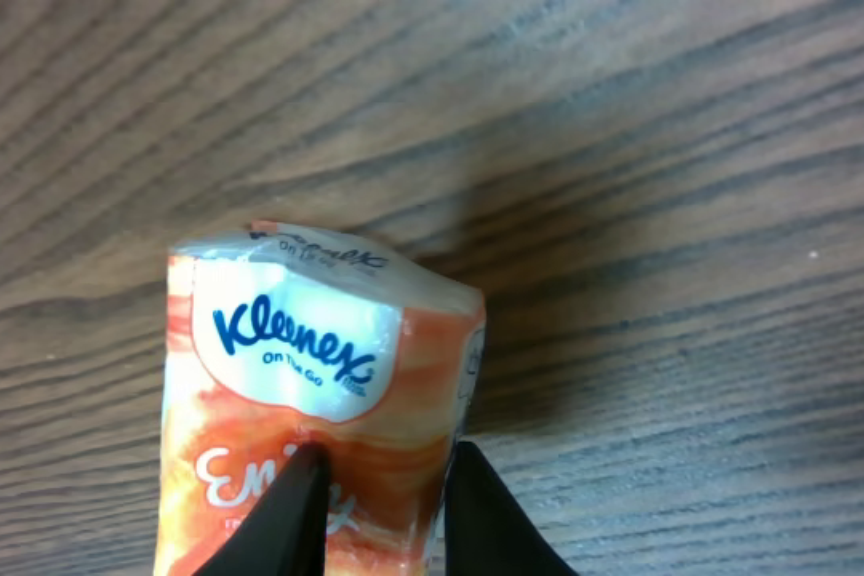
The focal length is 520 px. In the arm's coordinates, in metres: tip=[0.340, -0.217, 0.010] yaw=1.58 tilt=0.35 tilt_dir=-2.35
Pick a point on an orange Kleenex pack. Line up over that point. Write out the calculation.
Orange Kleenex pack: at (327, 335)
Spot straight below the gripper: (375, 473)
Error right in the picture ~ -0.006 m
Error up in the picture ~ 0.029 m
Picture right, in the arm's axes = (cos(yaw), sin(yaw)) = (cos(1.58), sin(1.58)) = (-0.009, 1.000)
Picture up, in the arm's axes = (-sin(yaw), cos(yaw)) = (-1.000, -0.009)
Move = error right * picture right + error up * picture up = -0.006 * (-0.009, 1.000) + 0.029 * (-1.000, -0.009) = (-0.029, -0.006) m
Goal = tip + move = (0.340, -0.217) + (-0.029, -0.006) = (0.311, -0.223) m
Distance to move = sqrt((-0.029)**2 + (-0.006)**2) = 0.030 m
Lined up to begin with (within 0.02 m)? 0.030 >= 0.02, so no
